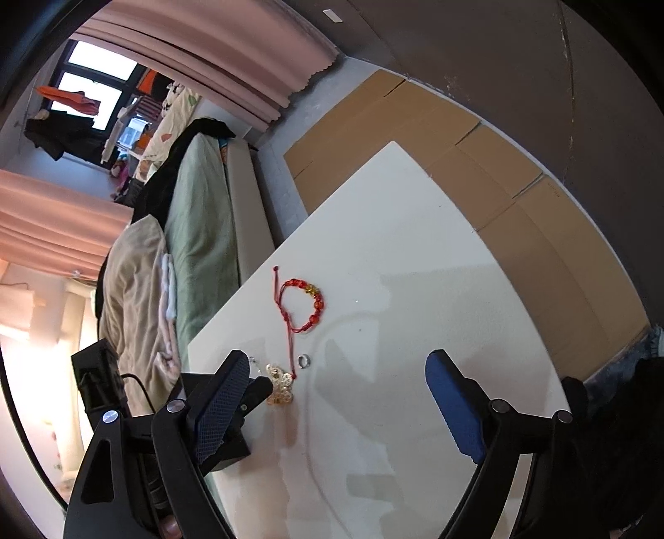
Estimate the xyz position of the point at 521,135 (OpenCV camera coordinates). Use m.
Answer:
(0.475, -0.382, 0.438)

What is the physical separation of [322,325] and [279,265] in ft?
0.285

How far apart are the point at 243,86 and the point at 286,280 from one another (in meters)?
1.401

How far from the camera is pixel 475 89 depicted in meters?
0.453

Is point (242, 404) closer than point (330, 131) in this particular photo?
Yes

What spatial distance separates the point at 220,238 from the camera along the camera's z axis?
662mm

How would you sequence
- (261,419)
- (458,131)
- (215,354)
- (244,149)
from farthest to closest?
(244,149), (458,131), (215,354), (261,419)

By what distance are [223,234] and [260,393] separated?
60.2cm

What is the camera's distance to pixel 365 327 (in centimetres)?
18.0

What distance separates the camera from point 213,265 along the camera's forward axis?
580 millimetres

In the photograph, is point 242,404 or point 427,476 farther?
point 242,404

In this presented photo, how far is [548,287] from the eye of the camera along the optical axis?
409 mm

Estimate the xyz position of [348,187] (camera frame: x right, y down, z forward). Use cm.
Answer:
(1.2, -8.7, 21.7)

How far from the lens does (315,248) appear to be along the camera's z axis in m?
0.229

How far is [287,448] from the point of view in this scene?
204 mm

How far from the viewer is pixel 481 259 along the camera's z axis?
0.440 feet

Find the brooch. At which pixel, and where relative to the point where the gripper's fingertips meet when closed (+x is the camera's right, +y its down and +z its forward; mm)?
[280,387], offset (-52, 59, 91)

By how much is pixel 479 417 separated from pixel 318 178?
1008mm
